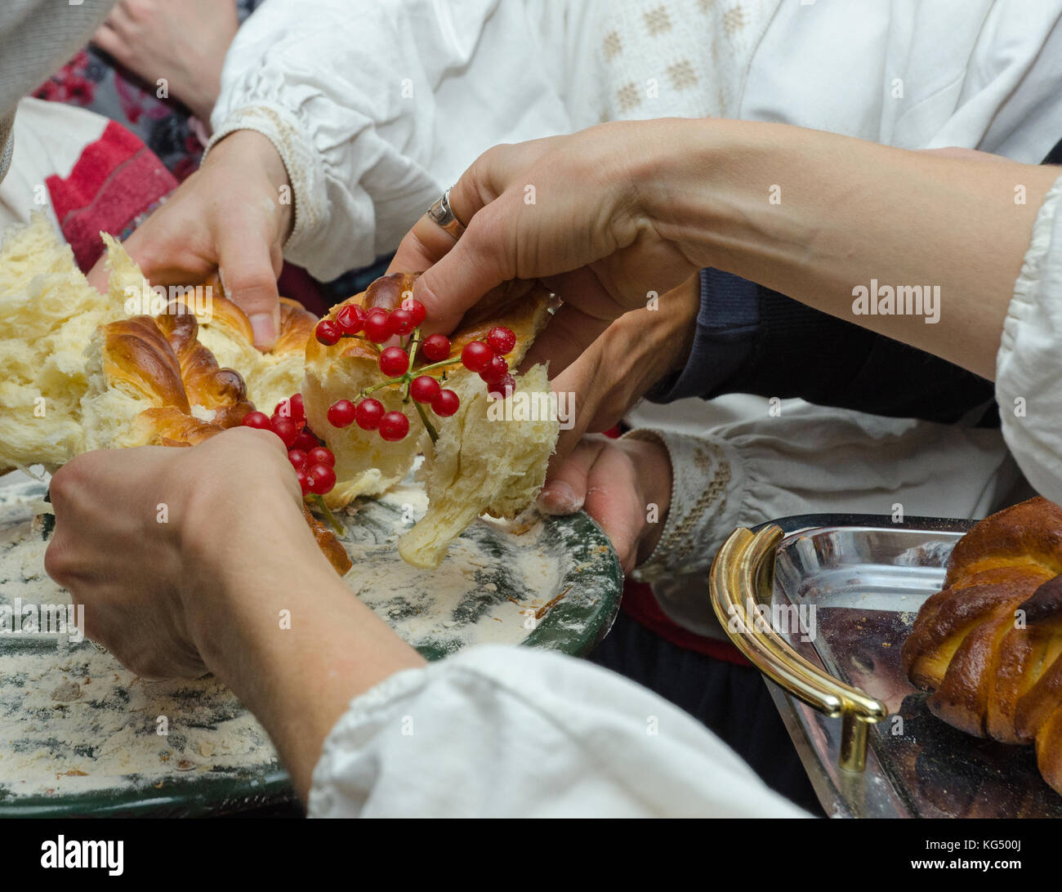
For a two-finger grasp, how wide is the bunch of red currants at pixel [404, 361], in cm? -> 10.0 centimeters
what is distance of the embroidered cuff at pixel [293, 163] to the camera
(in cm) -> 98.4 centimeters
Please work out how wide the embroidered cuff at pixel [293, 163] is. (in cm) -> 10.3 centimeters
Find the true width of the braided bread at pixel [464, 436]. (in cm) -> 14.3 centimeters
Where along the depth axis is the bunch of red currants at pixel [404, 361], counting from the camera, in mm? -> 693 millimeters
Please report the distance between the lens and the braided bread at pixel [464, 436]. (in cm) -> 71.6 centimeters
